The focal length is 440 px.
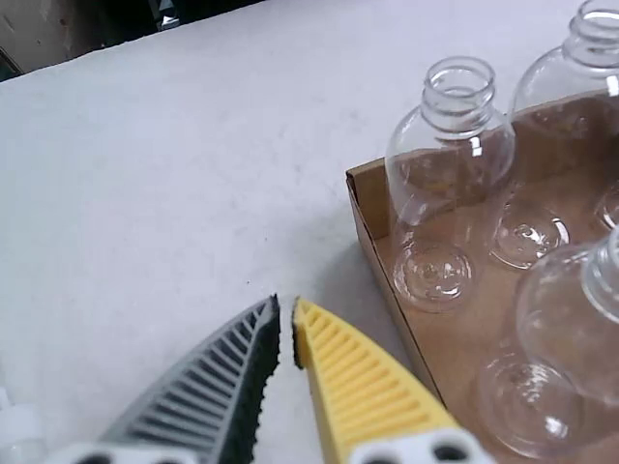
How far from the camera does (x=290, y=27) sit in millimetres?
437

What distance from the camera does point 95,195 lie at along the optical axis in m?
0.360

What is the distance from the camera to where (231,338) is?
0.115 meters

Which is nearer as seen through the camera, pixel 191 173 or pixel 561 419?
pixel 561 419

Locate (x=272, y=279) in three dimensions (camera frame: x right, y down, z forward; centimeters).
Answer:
(-2.5, 3.0, 27.8)

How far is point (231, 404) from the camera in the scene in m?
0.090

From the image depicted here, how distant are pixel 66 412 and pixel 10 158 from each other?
275 millimetres

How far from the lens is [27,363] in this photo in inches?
11.13

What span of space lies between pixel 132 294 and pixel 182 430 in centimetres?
23.4

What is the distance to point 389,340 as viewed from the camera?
24.7cm

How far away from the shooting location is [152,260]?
0.309m

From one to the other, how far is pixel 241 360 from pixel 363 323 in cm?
15.8

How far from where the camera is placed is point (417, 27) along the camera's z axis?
1.299 feet

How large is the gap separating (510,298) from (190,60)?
372 millimetres

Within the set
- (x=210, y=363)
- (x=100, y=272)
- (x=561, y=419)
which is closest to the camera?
(x=210, y=363)

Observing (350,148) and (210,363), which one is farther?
(350,148)

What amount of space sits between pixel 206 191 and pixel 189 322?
10.7cm

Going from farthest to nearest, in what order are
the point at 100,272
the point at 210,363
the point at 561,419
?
the point at 100,272, the point at 561,419, the point at 210,363

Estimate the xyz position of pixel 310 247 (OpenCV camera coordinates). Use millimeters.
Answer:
(0, 10, 287)

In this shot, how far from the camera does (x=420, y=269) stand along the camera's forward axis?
0.840ft

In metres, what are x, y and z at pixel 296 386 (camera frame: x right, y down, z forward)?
(-0.009, 0.089, 0.253)

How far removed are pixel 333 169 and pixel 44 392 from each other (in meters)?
0.237

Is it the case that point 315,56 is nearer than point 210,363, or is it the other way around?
point 210,363
